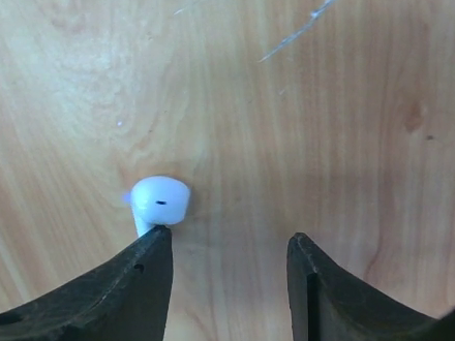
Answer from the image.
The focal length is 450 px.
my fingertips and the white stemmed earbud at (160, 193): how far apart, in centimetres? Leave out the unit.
2.7
